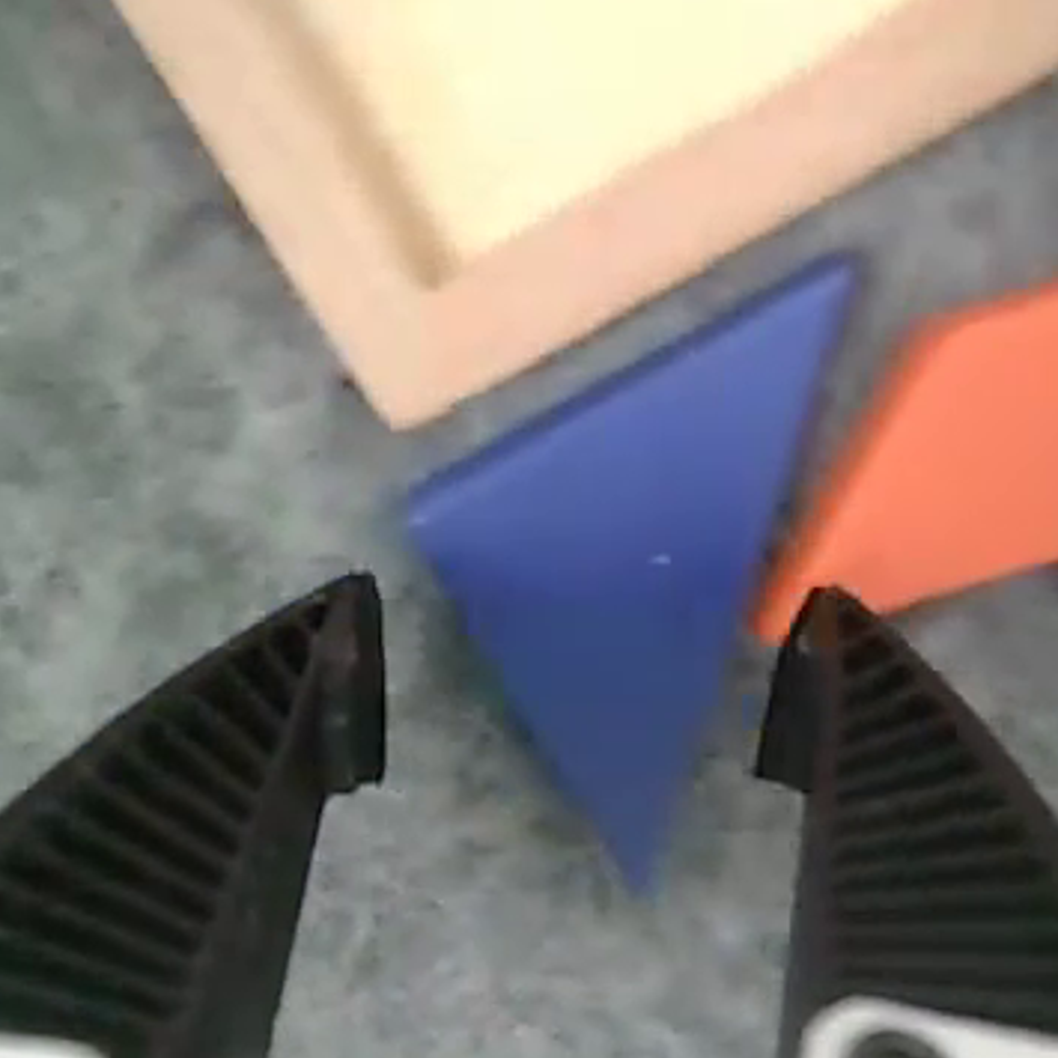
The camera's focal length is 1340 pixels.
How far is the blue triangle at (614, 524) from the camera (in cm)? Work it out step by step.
Actual size: about 3.2 cm
Edge pixels: (450, 465), (758, 576)
Size in pixels = sqrt((758 - 450)^2 + (576 - 465)^2) = 327 px
Depth = focal length * actual size / size in pixels = 1340 * 3.2 / 327 = 13.1 cm
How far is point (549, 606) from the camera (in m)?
0.129
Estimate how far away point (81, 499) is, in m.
0.132
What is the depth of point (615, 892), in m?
0.148
